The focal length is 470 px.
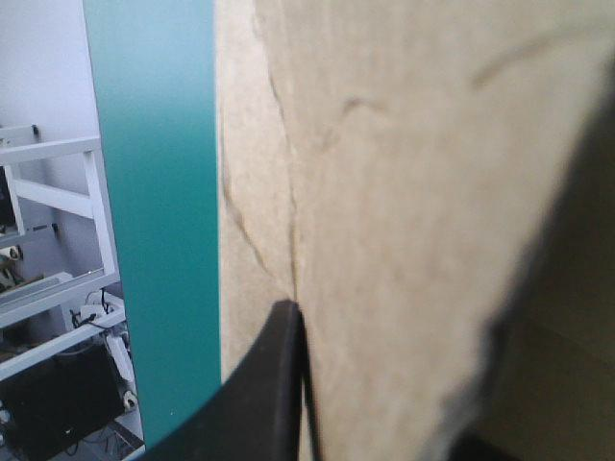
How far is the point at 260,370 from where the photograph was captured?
8.3 centimetres

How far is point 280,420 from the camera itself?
6.8 cm

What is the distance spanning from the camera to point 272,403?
72 mm

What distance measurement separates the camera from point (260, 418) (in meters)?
0.068

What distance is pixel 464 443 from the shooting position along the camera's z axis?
2.40 inches

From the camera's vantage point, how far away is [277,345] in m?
0.091

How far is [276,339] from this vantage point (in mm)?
93

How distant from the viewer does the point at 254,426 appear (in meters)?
0.066

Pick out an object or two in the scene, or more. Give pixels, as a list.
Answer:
- box (404, 192)
- teal-green cover (159, 192)
